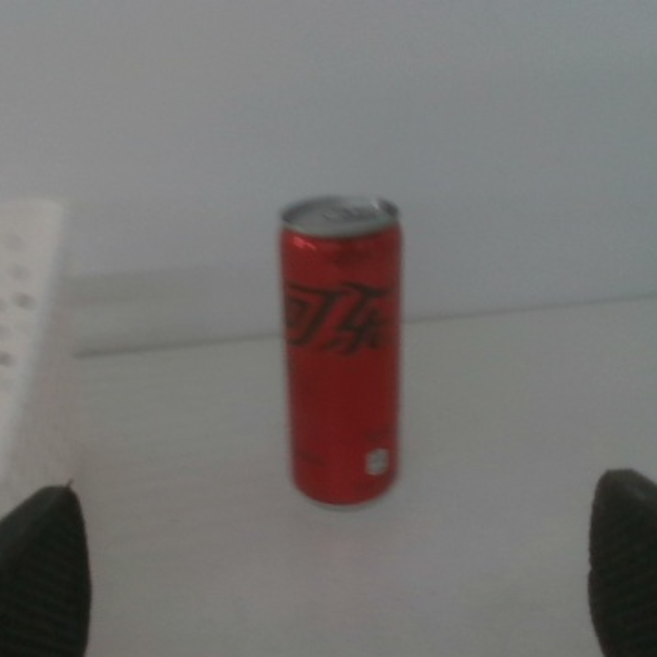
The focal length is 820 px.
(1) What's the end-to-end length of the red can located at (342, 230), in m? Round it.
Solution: 0.15 m
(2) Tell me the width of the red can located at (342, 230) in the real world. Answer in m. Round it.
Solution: 0.05 m
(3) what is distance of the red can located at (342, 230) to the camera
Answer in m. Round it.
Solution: 0.35 m
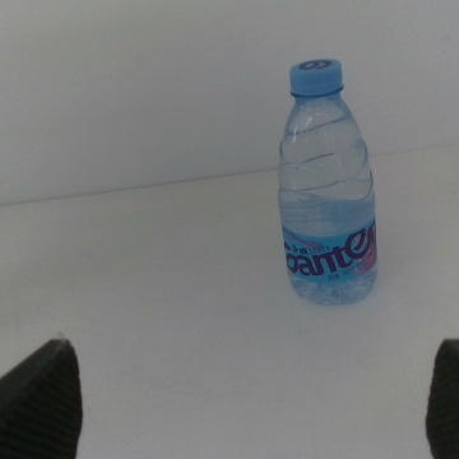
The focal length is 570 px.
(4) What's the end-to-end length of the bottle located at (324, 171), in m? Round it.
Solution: 0.16 m
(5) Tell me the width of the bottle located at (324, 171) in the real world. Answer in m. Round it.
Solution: 0.06 m
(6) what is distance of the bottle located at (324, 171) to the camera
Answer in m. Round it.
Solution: 0.36 m
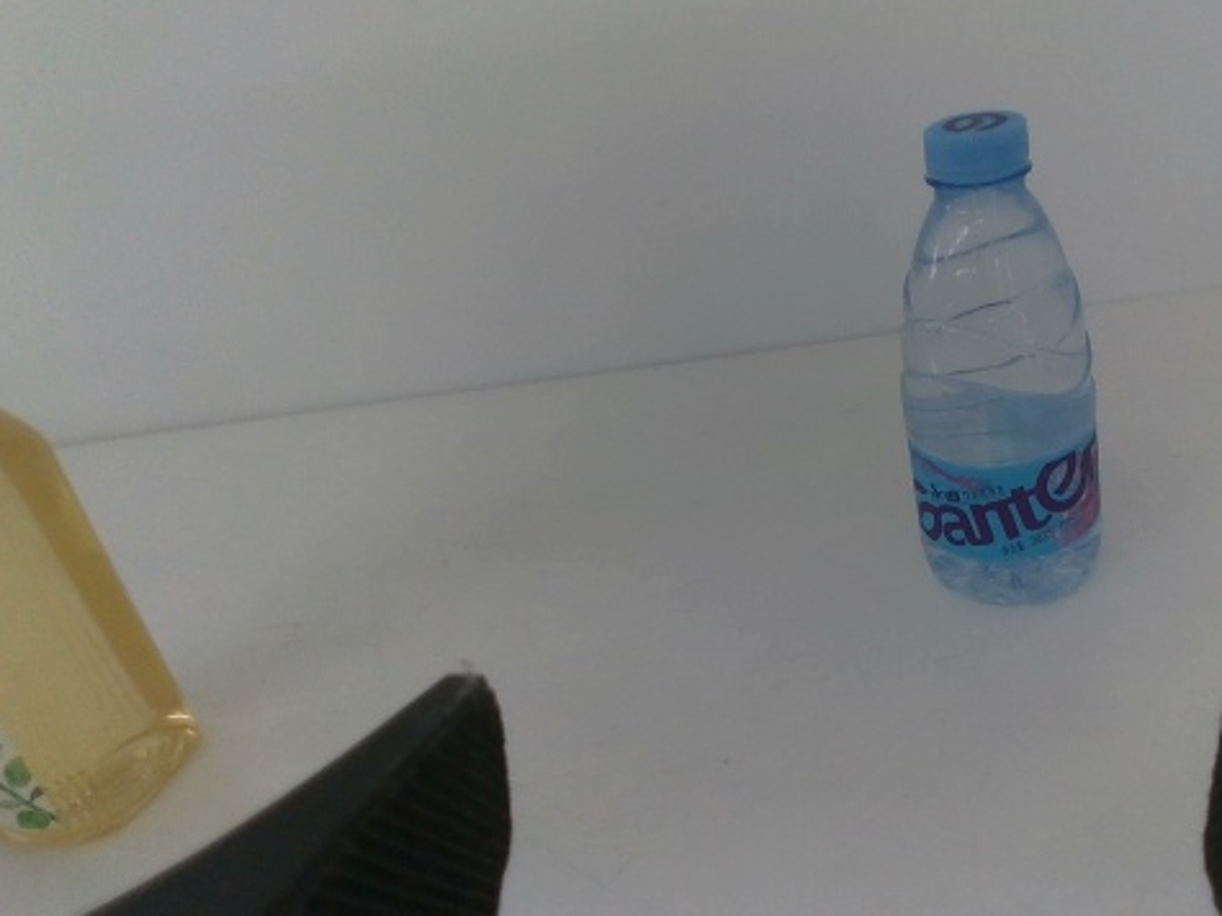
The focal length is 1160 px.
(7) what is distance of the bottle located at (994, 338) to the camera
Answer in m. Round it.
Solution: 0.37 m
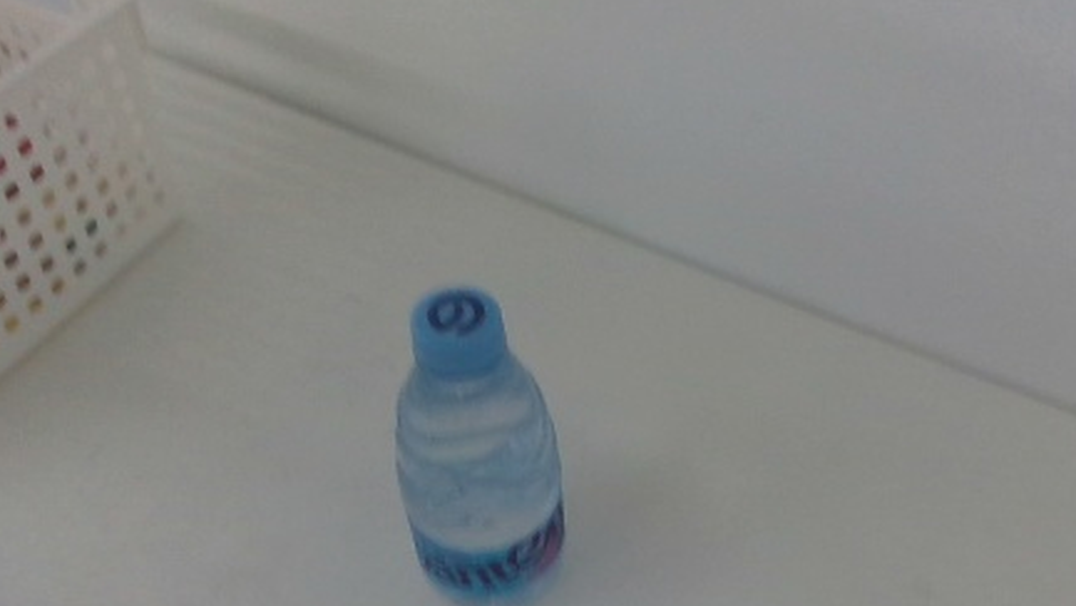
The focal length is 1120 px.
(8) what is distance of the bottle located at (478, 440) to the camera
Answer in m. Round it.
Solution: 0.41 m
